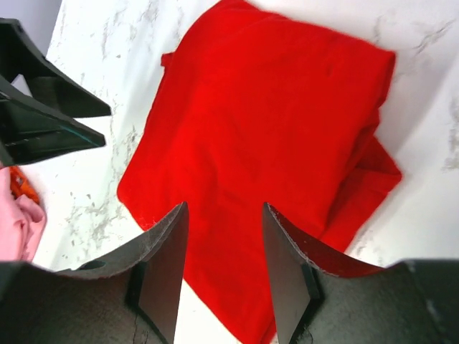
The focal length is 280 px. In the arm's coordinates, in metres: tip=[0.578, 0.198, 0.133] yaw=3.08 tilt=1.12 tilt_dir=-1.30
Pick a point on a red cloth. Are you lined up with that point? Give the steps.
Red cloth: at (263, 115)
Going straight down, the gripper lands at: (292, 212)
Error right in the picture ≈ -0.021 m
Error up in the picture ≈ 0.087 m
Picture right, in the arm's axes = (cos(yaw), sin(yaw)) = (cos(3.08), sin(3.08)) = (-0.998, 0.062)
Picture up, in the arm's axes = (-sin(yaw), cos(yaw)) = (-0.062, -0.998)
Move = error right * picture right + error up * picture up = -0.021 * (-0.998, 0.062) + 0.087 * (-0.062, -0.998) = (0.016, -0.088) m
Target = tip + move = (0.578, 0.198) + (0.016, -0.088) = (0.594, 0.110) m
Length of the move = sqrt(0.016^2 + (-0.088)^2) = 0.089 m
Lined up (within 0.02 m)? 0.089 >= 0.02, so no
